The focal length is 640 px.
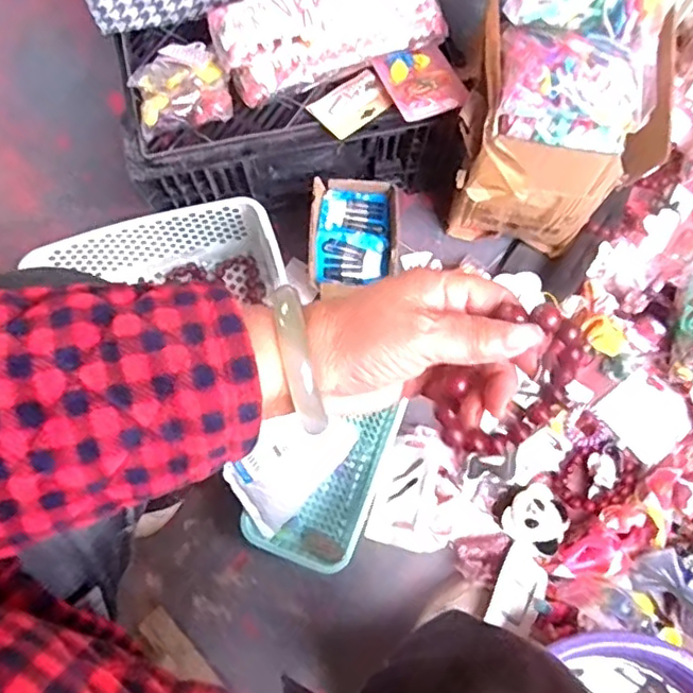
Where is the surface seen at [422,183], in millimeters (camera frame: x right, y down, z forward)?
(103, -220, 841)

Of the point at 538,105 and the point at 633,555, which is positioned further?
the point at 633,555

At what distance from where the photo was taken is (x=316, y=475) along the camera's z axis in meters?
0.749

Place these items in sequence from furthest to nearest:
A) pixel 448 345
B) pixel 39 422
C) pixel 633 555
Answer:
pixel 633 555 > pixel 448 345 > pixel 39 422

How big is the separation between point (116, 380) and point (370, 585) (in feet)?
1.824

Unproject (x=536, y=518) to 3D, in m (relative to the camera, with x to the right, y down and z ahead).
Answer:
(0.222, 0.199, 0.747)

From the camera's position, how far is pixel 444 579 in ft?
2.438

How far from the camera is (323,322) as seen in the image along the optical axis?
29.4 cm

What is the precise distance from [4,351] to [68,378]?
27 millimetres

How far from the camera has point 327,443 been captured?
743mm

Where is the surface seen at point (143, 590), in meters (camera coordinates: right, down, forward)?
(-0.237, 0.285, 0.767)

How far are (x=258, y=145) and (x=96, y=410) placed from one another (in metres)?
0.488

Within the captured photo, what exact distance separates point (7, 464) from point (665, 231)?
0.806m

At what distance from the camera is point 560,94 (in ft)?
1.899

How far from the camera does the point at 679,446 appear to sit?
767mm

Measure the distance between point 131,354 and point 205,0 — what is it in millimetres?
551

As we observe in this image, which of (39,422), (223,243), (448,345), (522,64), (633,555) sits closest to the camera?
(39,422)

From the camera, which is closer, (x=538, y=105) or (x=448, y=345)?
(x=448, y=345)

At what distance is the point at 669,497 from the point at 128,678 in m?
0.659

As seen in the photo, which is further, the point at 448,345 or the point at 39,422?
the point at 448,345

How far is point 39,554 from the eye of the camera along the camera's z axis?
354mm

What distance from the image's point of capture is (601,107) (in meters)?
0.589

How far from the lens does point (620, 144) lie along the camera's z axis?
62.8 centimetres
